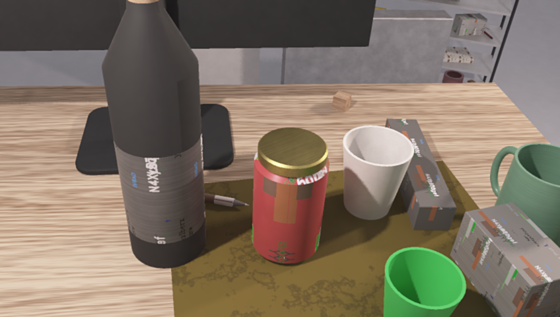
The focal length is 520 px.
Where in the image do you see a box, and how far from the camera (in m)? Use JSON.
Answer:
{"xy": [423, 182], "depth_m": 0.677}

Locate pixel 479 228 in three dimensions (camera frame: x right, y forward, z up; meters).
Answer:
(0.217, 0.568, -0.076)

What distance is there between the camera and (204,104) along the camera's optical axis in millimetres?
865

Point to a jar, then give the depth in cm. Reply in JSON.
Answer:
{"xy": [288, 194], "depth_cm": 53.7}

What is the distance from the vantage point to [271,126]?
0.839 m

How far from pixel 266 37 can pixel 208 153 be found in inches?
7.21

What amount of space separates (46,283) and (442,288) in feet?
1.372

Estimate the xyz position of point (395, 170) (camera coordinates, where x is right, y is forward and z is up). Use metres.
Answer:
(0.136, 0.615, -0.014)

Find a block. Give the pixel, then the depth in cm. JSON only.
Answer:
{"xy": [341, 101], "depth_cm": 87.7}

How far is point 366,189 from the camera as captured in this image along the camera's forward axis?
2.090 ft

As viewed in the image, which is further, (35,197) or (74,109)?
(74,109)

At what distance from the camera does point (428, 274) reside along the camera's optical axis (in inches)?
21.19

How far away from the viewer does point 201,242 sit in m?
0.604

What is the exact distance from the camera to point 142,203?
1.756 feet

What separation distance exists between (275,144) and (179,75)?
0.133 metres

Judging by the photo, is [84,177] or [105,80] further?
[84,177]

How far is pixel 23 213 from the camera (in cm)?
65.0

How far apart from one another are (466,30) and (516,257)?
6.901 feet

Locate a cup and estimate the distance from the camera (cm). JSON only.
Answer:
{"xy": [372, 179], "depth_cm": 62.3}

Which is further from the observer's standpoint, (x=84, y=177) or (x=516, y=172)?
(x=84, y=177)

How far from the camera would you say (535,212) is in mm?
590
